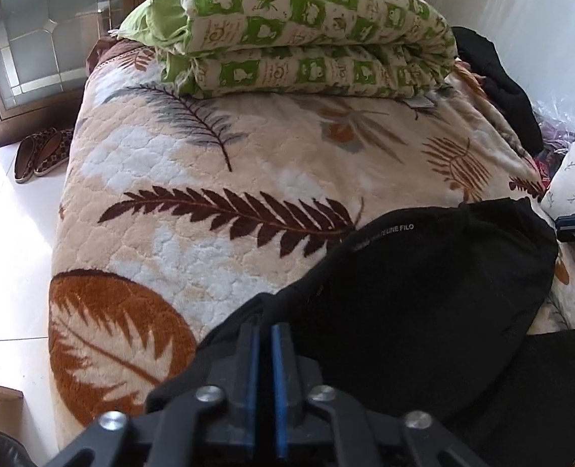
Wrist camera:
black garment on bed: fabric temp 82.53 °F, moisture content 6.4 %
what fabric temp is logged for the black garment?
82.53 °F

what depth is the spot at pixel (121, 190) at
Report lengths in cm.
24.5 centimetres

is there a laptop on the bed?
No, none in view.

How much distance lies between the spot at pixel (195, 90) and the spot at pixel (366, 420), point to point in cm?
35.6 centimetres

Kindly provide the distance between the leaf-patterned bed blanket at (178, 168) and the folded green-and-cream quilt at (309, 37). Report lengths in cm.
20.7 centimetres

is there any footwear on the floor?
Yes, on the left.

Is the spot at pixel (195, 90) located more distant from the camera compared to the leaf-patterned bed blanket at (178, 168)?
Yes

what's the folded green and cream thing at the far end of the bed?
It's a folded quilt or blanket.

